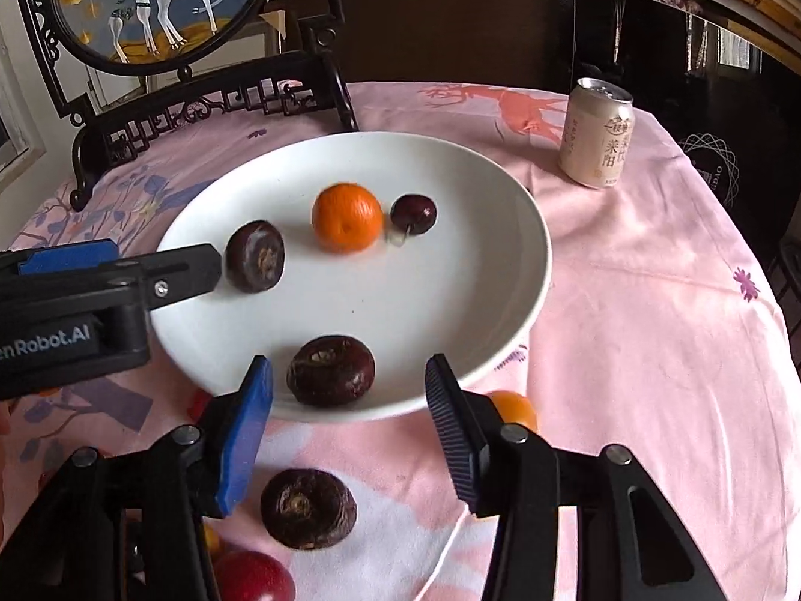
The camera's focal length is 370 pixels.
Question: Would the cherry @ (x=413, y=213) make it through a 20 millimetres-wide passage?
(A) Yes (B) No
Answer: B

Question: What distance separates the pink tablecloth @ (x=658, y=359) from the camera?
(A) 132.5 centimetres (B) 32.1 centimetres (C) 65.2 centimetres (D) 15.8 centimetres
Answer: D

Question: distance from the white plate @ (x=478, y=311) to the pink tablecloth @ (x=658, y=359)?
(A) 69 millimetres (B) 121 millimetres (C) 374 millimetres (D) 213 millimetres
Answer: B

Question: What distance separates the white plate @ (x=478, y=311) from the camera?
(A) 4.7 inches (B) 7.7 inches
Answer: B

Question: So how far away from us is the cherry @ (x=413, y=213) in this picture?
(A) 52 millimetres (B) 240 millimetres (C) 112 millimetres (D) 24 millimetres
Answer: B

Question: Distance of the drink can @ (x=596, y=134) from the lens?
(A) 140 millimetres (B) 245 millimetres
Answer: B

